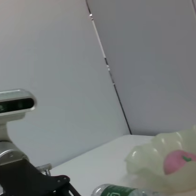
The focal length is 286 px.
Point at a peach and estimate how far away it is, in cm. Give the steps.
Pixel: (180, 160)
Endpoints: (163, 166), (193, 153)
Size in pixels = √((193 - 163)² + (166 - 153)²) = 33 px
Actual size ≈ 5.6 cm
Distance from the camera = focal length × actual size / size in pixels = 286 × 5.6 / 33 = 48.5 cm
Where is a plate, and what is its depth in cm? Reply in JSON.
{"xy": [149, 156], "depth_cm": 59.3}
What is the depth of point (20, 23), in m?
0.873
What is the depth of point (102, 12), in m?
0.881
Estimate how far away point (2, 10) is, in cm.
85.7
